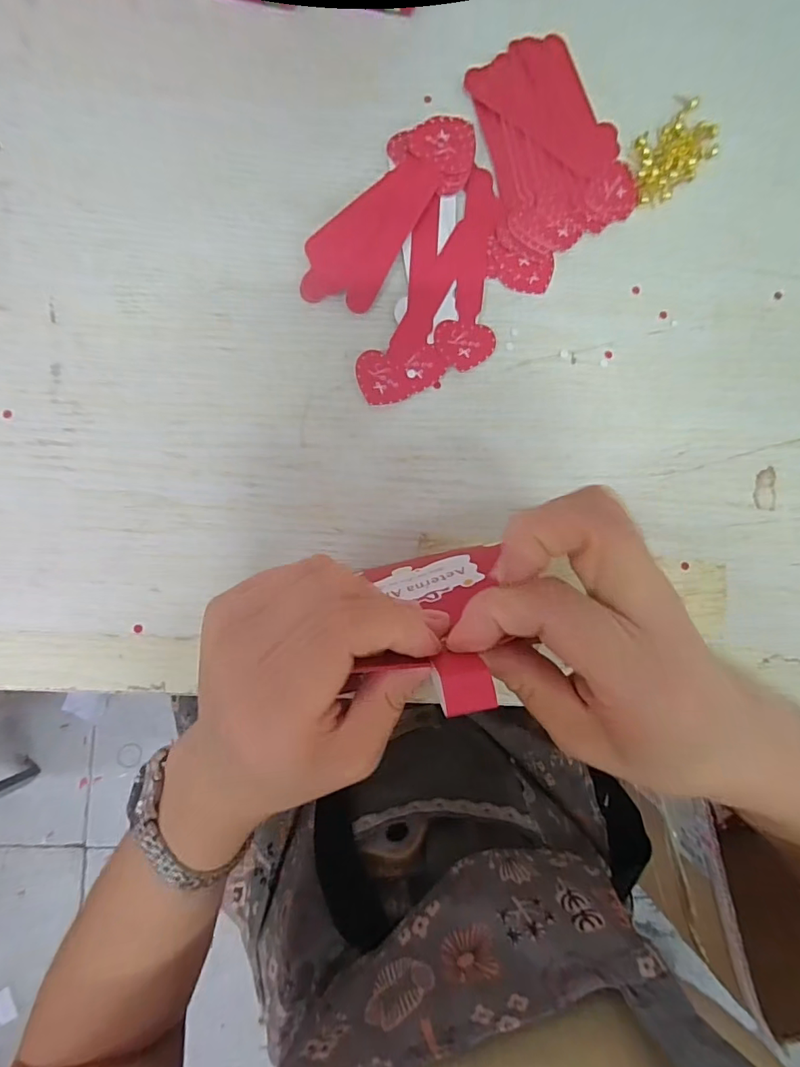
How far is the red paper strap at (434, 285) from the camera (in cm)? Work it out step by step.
Endpoints: (486, 171), (387, 404)
Actual size: about 14.8 cm
Size in the image = sqrt((486 - 387)^2 + (404 - 171)^2) = 253 px
Focal length: about 510 px
Depth = focal length * actual size / size in the image = 510 * 14.8 / 253 = 29.8 cm
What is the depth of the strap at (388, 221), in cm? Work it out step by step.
Endpoints: (460, 118), (316, 303)
Actual size: about 13.7 cm
Size in the image = sqrt((460 - 316)^2 + (303 - 118)^2) = 234 px
Depth = focal length * actual size / size in the image = 510 * 13.7 / 234 = 29.9 cm
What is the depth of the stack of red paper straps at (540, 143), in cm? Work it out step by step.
Endpoints: (511, 43), (578, 239)
Actual size: about 12.5 cm
Size in the image = sqrt((578 - 511)^2 + (239 - 43)^2) = 207 px
Depth = focal length * actual size / size in the image = 510 * 12.5 / 207 = 30.8 cm
